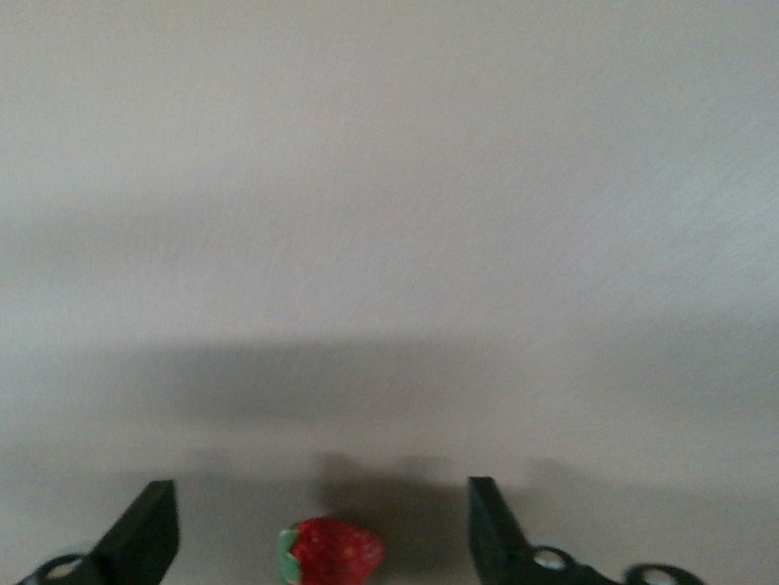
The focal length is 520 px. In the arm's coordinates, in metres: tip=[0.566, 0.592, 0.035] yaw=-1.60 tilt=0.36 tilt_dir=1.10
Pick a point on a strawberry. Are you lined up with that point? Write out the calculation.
Strawberry: pixel (327, 565)
Spot straight below the gripper: (351, 465)
Error right in the picture ≈ -0.002 m
Error up in the picture ≈ -0.028 m
Picture right, in the arm's axes = (cos(yaw), sin(yaw)) = (cos(-1.60), sin(-1.60)) = (-0.029, -1.000)
Picture up, in the arm's axes = (-sin(yaw), cos(yaw)) = (1.000, -0.029)
Move = error right * picture right + error up * picture up = -0.002 * (-0.029, -1.000) + (-0.028) * (1.000, -0.029) = (-0.028, 0.003) m
New position = tip + move = (0.566, 0.592) + (-0.028, 0.003) = (0.538, 0.595) m
Length of the move = sqrt((-0.028)^2 + 0.003^2) = 0.028 m
Lined up (within 0.02 m)? 0.028 >= 0.02, so no
